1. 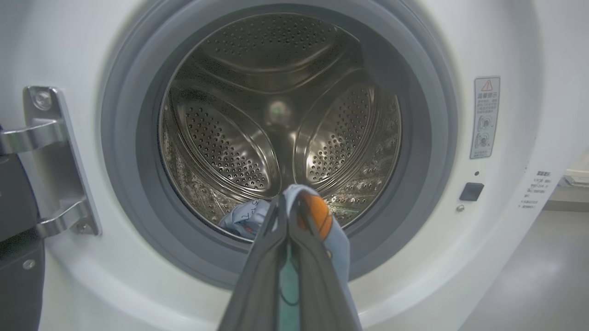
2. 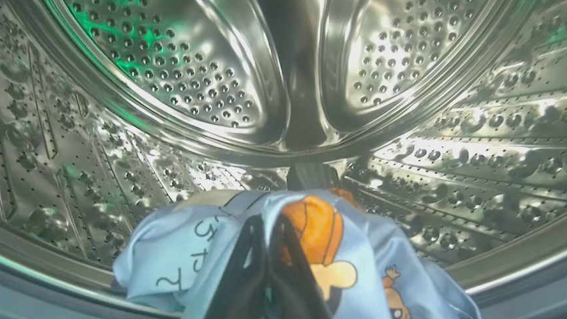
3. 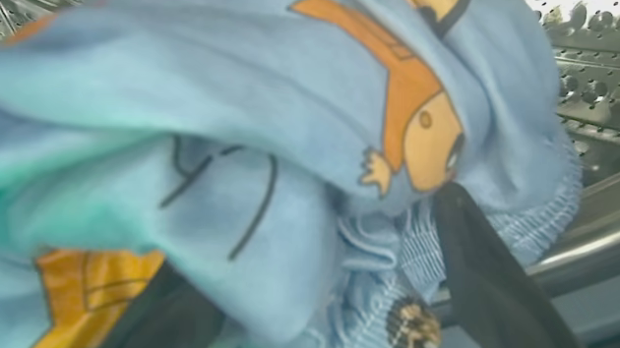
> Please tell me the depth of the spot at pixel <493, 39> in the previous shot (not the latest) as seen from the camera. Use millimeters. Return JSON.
{"result_mm": 329}
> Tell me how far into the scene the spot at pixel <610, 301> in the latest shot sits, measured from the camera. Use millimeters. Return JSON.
{"result_mm": 107}
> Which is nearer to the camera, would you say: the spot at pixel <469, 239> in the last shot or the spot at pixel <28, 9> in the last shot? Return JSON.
{"result": "spot at pixel <469, 239> in the last shot"}
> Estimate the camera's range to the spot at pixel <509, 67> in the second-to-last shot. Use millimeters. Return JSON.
{"result_mm": 313}
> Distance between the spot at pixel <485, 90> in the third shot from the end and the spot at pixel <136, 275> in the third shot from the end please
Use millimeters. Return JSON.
{"result_mm": 387}
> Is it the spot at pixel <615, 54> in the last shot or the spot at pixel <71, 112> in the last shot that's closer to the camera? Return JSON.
{"result": "spot at pixel <71, 112> in the last shot"}
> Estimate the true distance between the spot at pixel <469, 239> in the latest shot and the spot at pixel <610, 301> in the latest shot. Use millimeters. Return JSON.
{"result_mm": 49}
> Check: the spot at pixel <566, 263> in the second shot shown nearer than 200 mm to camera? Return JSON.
{"result": true}
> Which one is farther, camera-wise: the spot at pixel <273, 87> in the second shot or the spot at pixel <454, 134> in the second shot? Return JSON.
{"result": "spot at pixel <273, 87> in the second shot"}
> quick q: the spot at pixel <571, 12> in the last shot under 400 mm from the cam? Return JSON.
{"result": true}
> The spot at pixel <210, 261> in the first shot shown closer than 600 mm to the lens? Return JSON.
{"result": true}
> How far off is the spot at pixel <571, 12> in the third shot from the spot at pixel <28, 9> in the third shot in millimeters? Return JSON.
{"result_mm": 342}
